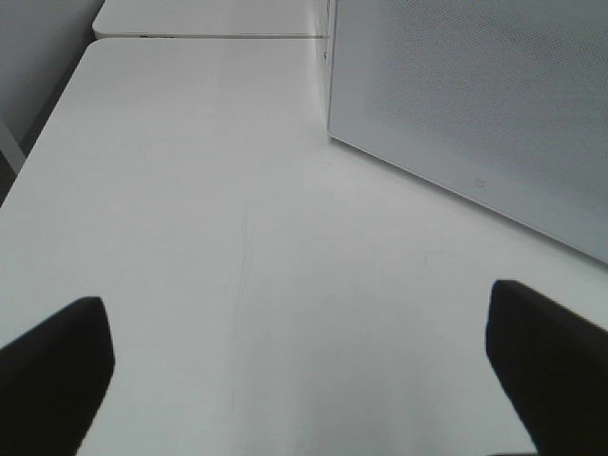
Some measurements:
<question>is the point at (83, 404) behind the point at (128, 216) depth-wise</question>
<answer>No</answer>
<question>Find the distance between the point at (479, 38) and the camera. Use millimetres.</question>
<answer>354 mm</answer>
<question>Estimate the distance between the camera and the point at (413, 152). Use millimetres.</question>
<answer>482 mm</answer>
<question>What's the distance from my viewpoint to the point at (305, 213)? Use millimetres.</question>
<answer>500 mm</answer>
